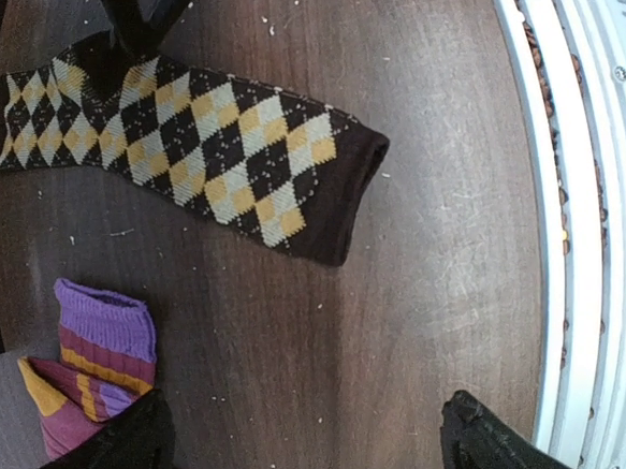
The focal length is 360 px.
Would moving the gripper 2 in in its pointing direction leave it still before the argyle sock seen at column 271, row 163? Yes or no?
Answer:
yes
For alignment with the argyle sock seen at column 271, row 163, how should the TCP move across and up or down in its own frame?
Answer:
left 0.7 in, up 1.6 in
